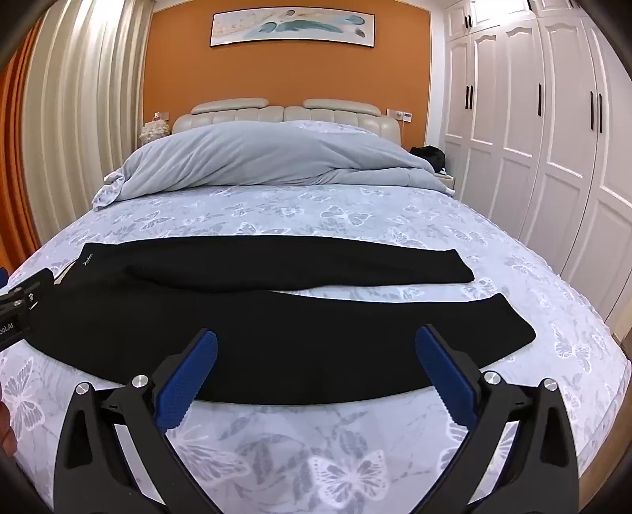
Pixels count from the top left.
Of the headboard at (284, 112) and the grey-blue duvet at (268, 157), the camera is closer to the grey-blue duvet.
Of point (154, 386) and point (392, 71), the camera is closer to point (154, 386).
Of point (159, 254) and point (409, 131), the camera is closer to point (159, 254).
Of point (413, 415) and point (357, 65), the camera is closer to point (413, 415).
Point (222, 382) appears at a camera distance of 22.1 cm.
